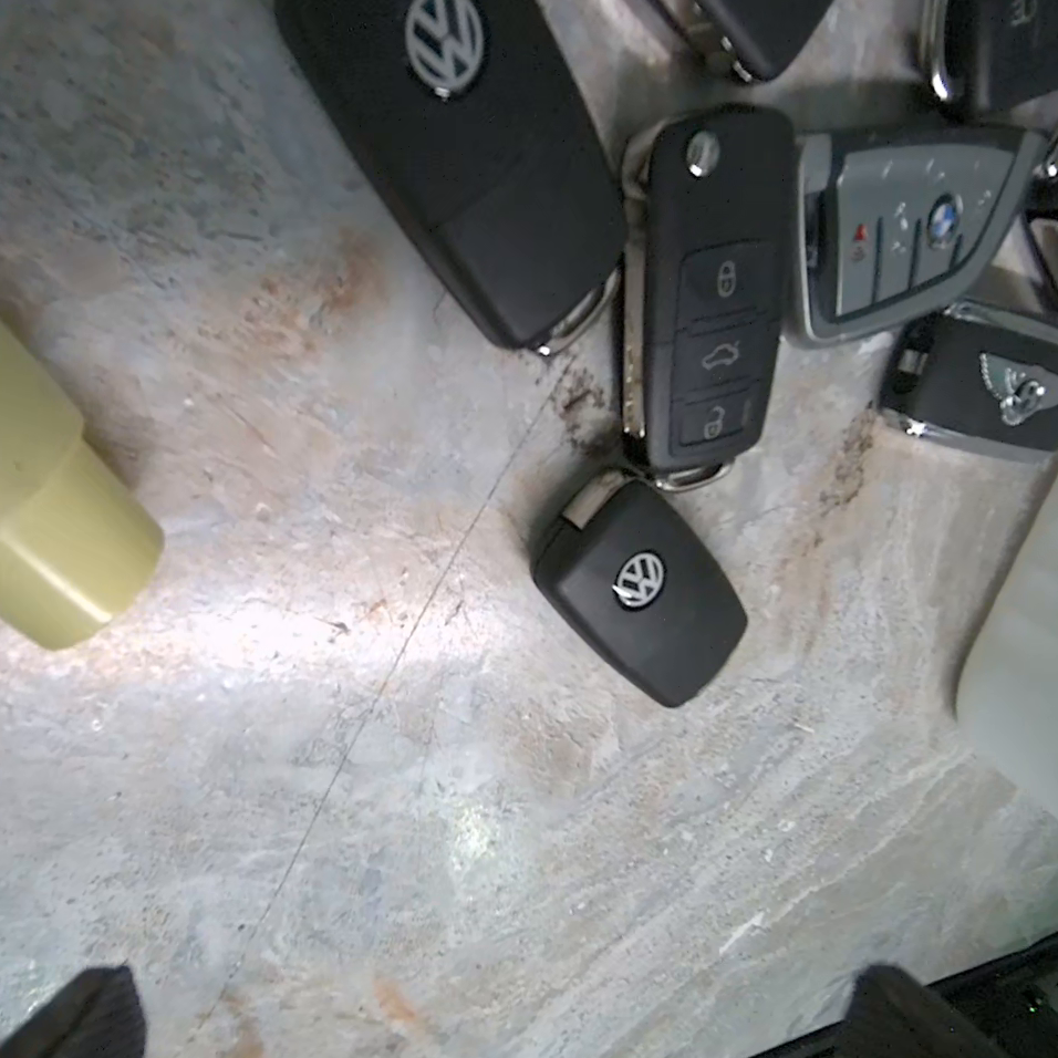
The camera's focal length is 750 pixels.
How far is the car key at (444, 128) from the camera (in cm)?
11.2
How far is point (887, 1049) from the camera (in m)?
0.085
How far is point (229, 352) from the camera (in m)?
0.125
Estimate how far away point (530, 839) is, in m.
0.209
